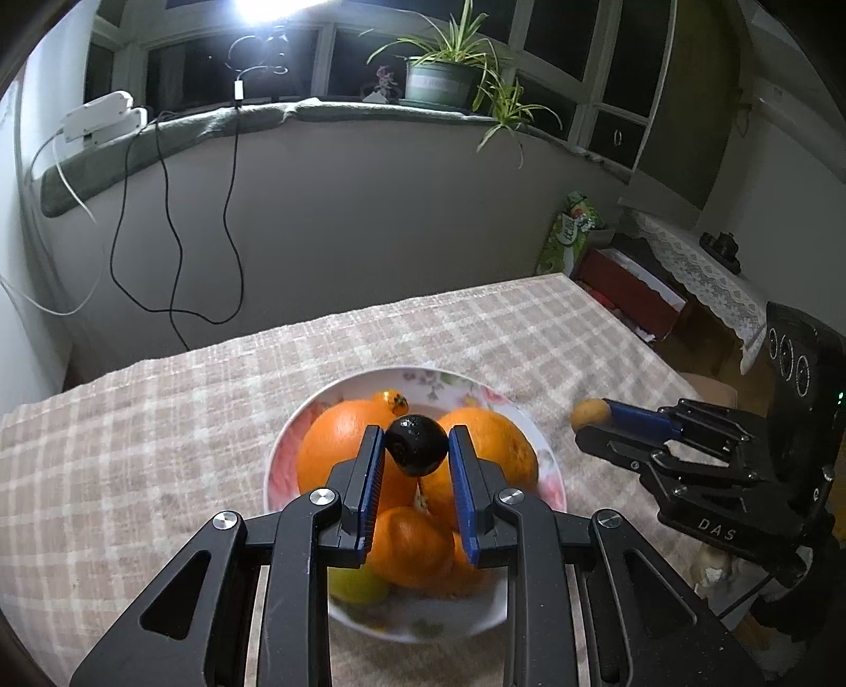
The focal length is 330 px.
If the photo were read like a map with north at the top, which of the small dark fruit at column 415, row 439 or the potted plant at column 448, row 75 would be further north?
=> the potted plant
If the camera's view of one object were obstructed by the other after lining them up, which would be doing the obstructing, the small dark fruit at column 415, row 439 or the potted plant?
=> the small dark fruit
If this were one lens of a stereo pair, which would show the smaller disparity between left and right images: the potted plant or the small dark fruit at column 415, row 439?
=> the potted plant
